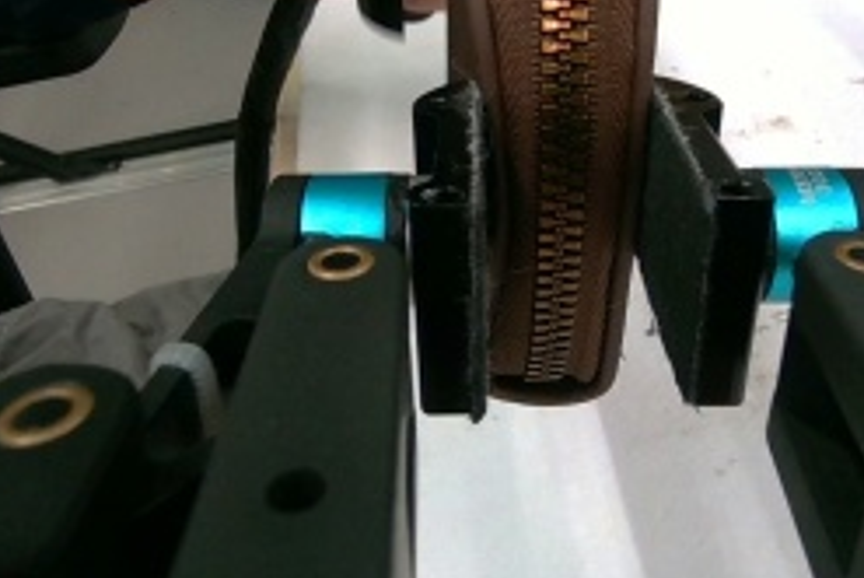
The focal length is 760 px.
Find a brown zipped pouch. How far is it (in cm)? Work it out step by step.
Position in the image: (550, 82)
Endpoints: (481, 92), (649, 98)
Size in the image = √((649 - 481)² + (98 - 92)²) = 168 px
True size ≈ 2.4 cm
Distance from the camera = focal length · true size / size in the image = 760 · 2.4 / 168 = 10.9 cm
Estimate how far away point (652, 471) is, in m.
0.212
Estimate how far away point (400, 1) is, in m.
0.170
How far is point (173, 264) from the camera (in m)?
1.322
